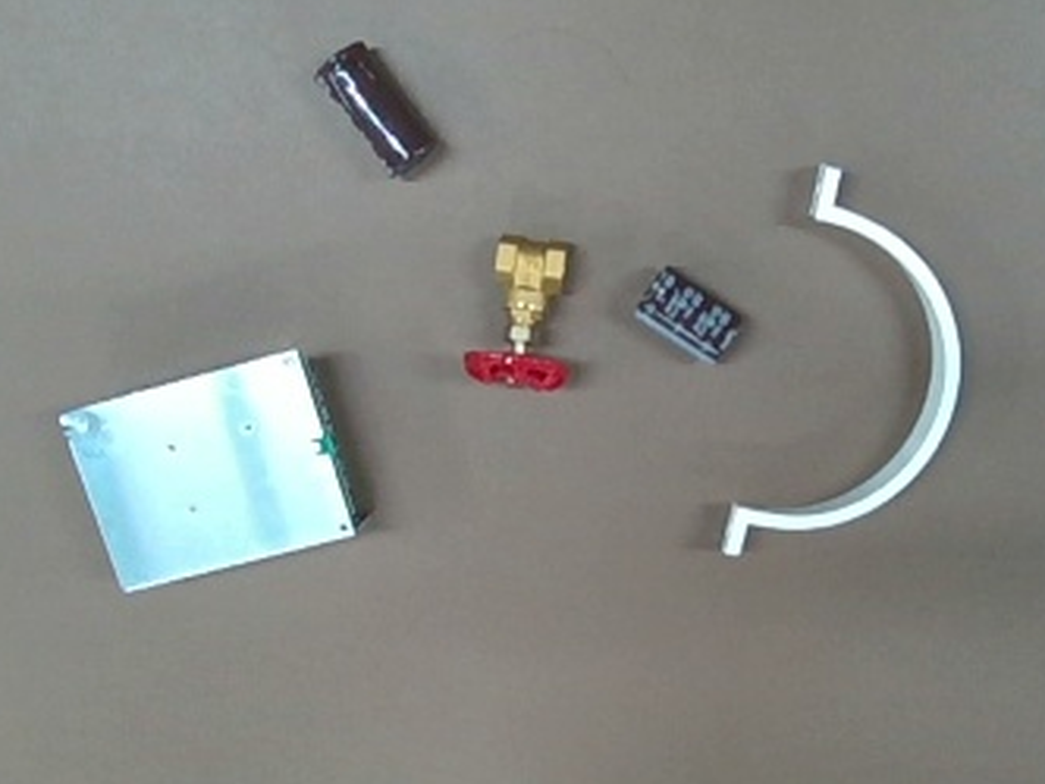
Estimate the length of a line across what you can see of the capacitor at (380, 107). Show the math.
True span ≈ 6.8 cm
Endpoints: (335, 52), (426, 164)
Apparent span = √((426 - 335)² + (164 - 52)²) = 144 px
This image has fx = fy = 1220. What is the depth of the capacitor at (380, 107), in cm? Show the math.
Depth = focal length · true span / apparent span = 1220 · 6.8 / 144 = 57.6 cm
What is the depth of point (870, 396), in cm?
62.1
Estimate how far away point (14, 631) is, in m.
0.679
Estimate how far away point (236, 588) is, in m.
0.665
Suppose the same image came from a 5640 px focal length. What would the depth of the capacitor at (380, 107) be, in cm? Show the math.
Depth = focal length · true span / apparent span = 5640 · 6.8 / 144 = 266.3 cm
